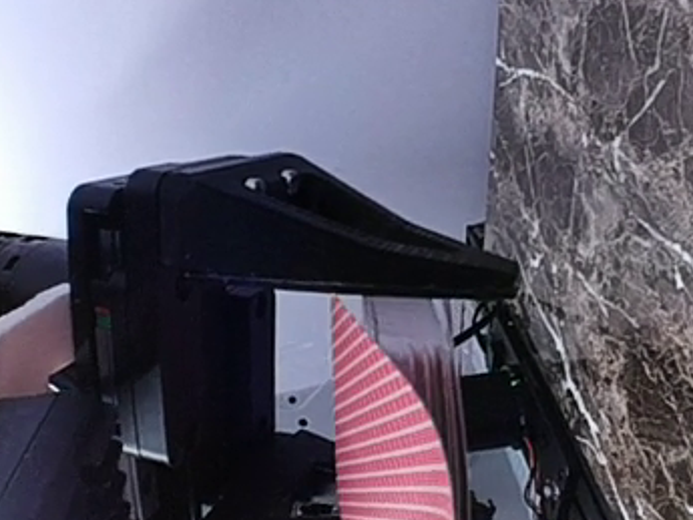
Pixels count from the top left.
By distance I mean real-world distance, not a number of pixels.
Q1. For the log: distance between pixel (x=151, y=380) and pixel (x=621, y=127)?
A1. approx. 11.1 inches

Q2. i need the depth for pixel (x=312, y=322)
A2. approx. 27.7 inches

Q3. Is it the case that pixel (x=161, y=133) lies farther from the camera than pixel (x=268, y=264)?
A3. yes

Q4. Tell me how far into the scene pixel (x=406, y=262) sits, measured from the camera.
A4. approx. 5.7 inches

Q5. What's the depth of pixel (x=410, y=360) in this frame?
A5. approx. 4.5 inches

